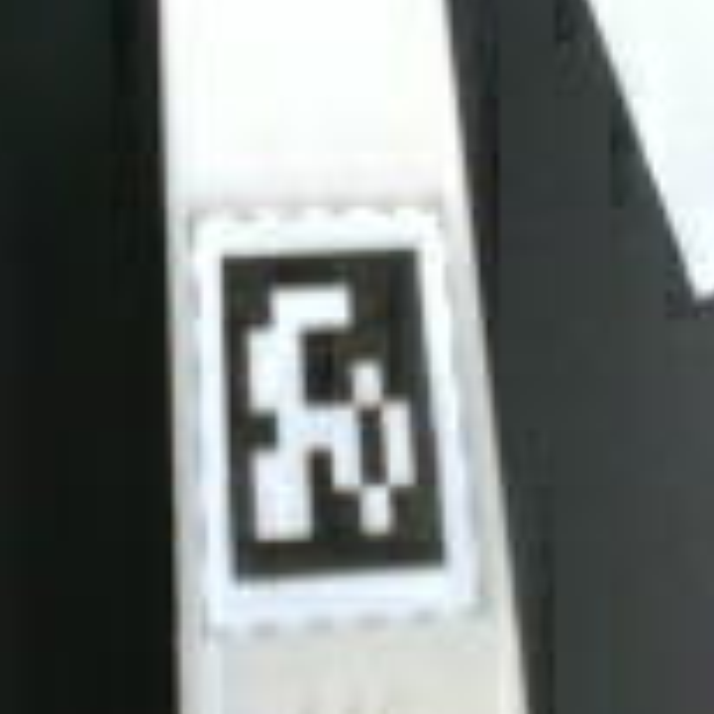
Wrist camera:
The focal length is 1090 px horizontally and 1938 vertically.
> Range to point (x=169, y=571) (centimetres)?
12.9 cm
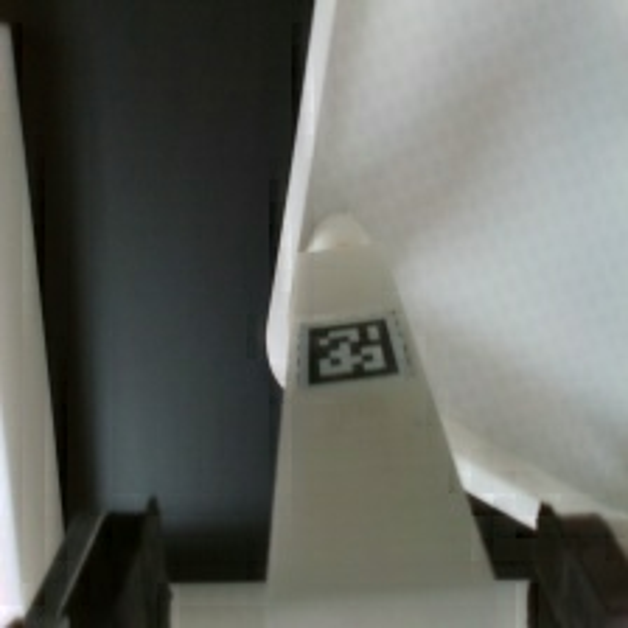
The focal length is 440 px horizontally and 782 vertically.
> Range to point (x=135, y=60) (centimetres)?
18.8 cm
